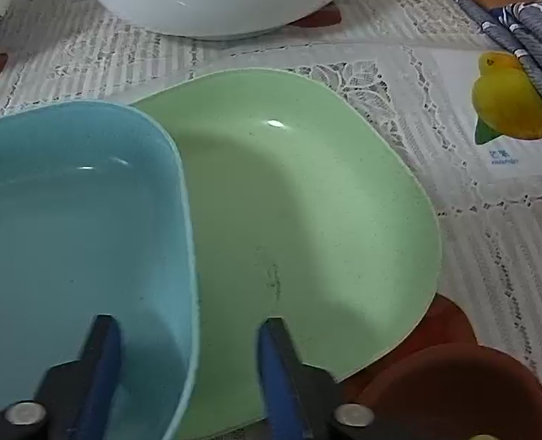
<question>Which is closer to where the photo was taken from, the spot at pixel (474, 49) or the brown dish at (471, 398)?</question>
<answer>the brown dish at (471, 398)</answer>
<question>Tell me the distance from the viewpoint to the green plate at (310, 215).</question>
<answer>18.6 centimetres</answer>
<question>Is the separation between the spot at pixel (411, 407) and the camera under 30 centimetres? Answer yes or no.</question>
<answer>yes</answer>
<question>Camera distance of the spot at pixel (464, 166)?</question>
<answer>19.9 centimetres</answer>
